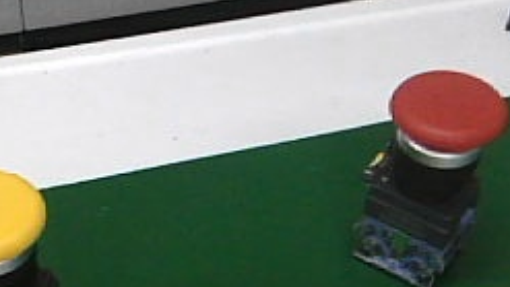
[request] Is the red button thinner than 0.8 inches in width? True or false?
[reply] false
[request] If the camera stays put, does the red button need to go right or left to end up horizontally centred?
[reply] left
